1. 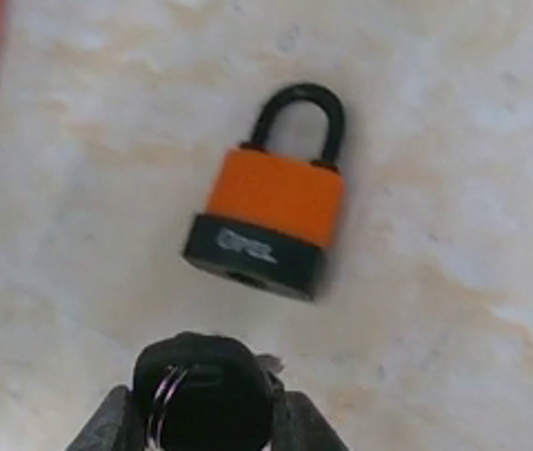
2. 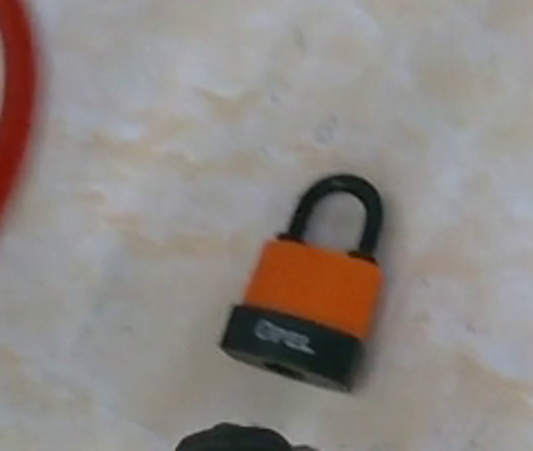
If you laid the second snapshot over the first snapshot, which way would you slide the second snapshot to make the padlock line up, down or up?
up

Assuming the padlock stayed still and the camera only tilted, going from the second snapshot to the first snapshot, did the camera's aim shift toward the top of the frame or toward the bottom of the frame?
toward the bottom of the frame

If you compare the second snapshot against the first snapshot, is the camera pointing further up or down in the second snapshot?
up

